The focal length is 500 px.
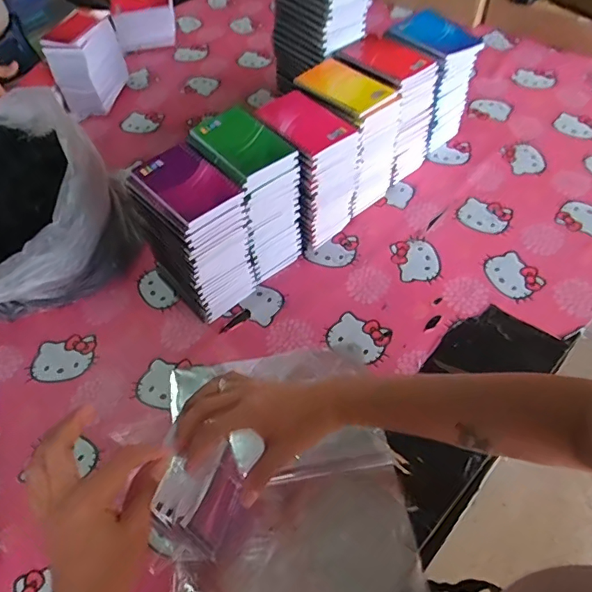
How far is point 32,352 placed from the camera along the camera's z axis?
2.258 feet

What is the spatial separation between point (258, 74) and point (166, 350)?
28.55 inches

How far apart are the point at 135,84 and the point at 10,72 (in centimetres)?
24.9

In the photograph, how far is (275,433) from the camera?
0.447 m

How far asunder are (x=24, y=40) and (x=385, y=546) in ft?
4.516

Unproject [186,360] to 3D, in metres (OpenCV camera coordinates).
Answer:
(-0.150, 0.088, 0.673)

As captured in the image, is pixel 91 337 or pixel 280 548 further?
pixel 91 337

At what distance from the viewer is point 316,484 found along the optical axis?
1.844 feet

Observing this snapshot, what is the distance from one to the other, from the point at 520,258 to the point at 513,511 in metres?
0.960

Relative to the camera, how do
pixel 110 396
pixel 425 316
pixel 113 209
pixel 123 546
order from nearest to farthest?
1. pixel 123 546
2. pixel 110 396
3. pixel 425 316
4. pixel 113 209

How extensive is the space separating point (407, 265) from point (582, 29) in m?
0.833

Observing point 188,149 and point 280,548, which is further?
point 188,149

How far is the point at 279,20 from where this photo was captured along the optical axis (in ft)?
2.732

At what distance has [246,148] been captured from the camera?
0.646 meters

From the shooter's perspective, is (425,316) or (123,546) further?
(425,316)

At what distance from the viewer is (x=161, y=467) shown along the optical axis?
40.3 centimetres

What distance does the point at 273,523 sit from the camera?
21.28 inches

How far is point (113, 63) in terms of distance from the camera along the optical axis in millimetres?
1051

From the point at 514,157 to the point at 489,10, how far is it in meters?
0.503

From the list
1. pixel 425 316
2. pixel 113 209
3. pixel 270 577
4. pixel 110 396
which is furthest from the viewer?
pixel 113 209

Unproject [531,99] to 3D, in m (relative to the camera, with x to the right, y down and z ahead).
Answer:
(0.495, -0.414, 1.058)

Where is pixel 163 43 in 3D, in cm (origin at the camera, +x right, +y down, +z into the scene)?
(-31.9, -60.6, 118.8)

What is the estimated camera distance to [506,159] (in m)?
0.914
